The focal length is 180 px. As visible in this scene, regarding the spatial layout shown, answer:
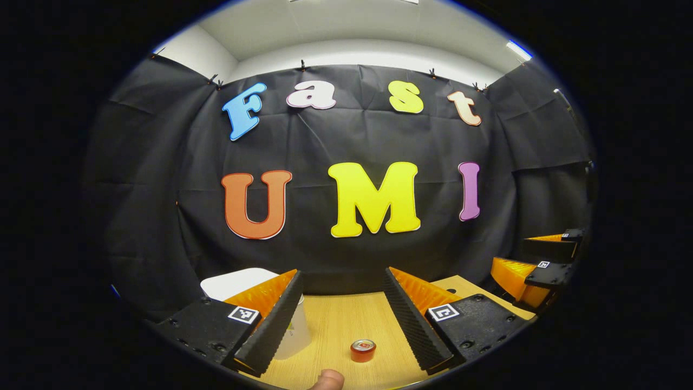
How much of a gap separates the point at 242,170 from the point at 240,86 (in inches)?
24.17

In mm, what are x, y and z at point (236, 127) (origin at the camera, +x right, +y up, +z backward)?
(-513, 386, -631)

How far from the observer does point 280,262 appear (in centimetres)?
59.2

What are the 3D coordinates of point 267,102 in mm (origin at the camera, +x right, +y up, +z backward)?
(-371, 527, -645)

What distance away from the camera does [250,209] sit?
1.944 ft

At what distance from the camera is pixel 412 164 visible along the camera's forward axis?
0.64m

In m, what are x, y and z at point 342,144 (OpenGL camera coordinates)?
(-0.009, 0.242, -0.634)

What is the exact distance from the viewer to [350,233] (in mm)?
610

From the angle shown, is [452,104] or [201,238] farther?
[452,104]

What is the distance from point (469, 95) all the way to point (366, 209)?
36.42 inches

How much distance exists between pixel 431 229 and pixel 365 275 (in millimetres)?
343

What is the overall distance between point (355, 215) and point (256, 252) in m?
0.42

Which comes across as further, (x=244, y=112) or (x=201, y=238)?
(x=244, y=112)

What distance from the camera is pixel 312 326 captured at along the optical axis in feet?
1.50

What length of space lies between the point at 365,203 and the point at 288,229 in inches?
11.79

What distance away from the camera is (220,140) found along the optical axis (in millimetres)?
614

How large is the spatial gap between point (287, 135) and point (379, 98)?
45.3cm

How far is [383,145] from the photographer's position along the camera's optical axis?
2.107 feet

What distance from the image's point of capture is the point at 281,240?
1.962 ft

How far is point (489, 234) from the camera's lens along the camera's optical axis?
24.29 inches
